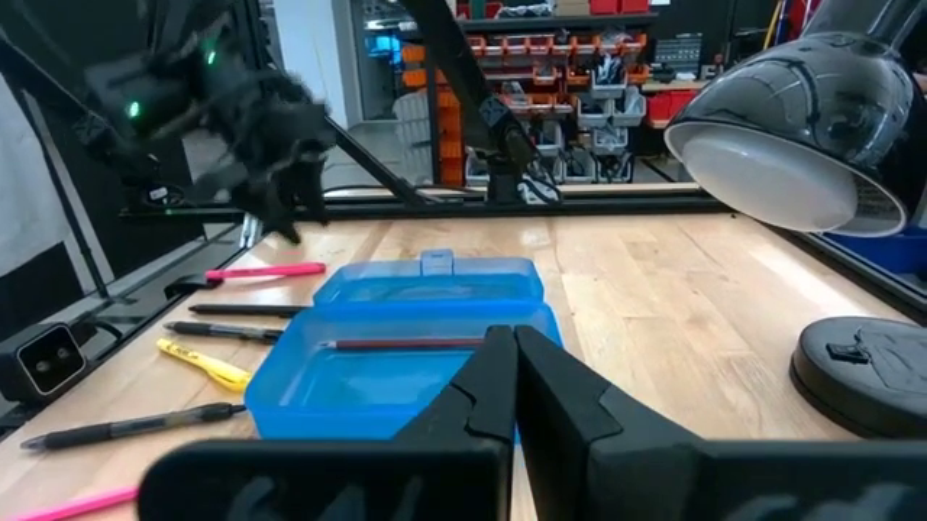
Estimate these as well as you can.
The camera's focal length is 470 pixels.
Prompt: As pictured, is the yellow highlighter @ (233, 377) to the left or the right of the gripper fingers?
Options: right | left
Response: left

Prompt: Advancing 40 centimeters: do the gripper fingertips stop short of the black pen @ (210, 413)?
Options: No | Yes
Response: No

Prompt: Assuming the gripper does not move, does the black pen @ (210, 413) need to slide leftward to line up with it?
Options: Yes | No
Response: No

